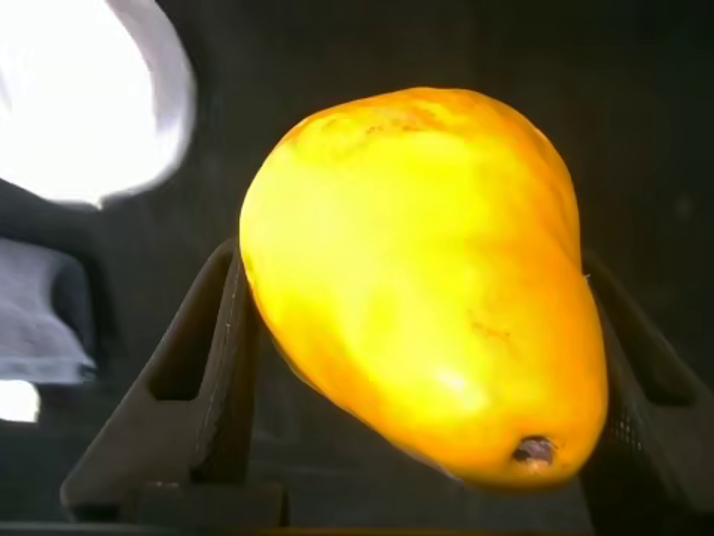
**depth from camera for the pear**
roughly 7.1 cm

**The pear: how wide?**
roughly 5.6 cm

